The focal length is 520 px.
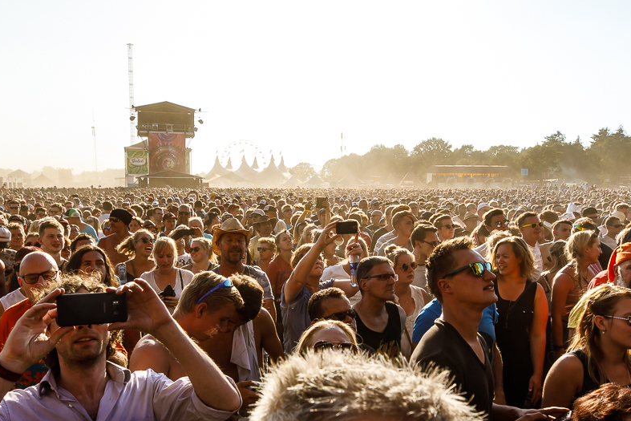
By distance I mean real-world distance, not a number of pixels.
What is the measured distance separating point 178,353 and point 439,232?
5.58 m

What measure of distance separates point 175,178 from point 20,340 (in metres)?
60.5

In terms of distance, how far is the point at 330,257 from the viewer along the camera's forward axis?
6.50 meters

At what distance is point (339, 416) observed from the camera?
3.23 feet

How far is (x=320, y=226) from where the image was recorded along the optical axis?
963 centimetres

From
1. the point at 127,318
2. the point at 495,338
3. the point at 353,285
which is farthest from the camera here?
the point at 353,285

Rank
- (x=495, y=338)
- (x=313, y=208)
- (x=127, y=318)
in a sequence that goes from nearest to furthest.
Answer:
(x=127, y=318) < (x=495, y=338) < (x=313, y=208)

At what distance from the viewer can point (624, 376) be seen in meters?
3.11

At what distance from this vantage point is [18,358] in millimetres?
1977

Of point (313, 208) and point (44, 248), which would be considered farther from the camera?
point (313, 208)

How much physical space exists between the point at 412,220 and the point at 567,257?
2172mm

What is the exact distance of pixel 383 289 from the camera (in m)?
3.94

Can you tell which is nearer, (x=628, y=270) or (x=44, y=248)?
(x=628, y=270)

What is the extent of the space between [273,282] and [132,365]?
3.58m

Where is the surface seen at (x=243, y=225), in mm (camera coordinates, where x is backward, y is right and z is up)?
(-10923, -1525, -320)

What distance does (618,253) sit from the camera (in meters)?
4.35

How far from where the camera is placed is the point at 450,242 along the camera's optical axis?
309 centimetres

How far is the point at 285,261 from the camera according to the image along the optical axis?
6.56 meters

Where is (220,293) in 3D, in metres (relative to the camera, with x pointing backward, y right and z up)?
(-3.02, -0.55, -0.48)

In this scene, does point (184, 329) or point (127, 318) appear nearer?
point (127, 318)

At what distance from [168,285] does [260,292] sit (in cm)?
198

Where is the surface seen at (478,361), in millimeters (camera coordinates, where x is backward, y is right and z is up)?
(-2806, 859, -797)

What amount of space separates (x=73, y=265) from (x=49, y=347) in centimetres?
276
